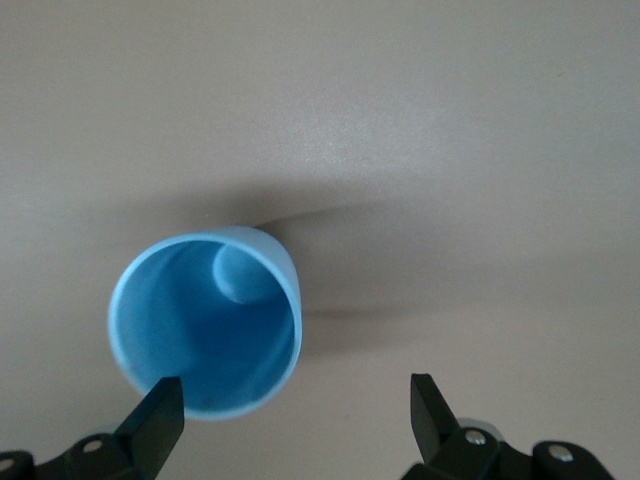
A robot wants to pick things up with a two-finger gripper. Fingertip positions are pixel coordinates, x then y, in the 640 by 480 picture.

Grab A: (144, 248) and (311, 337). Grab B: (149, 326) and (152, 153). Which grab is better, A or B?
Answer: A

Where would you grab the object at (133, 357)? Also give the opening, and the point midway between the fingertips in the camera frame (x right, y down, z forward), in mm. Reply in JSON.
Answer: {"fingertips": [[177, 380], [252, 220]], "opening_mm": 90, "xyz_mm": [-52, 30, 186]}

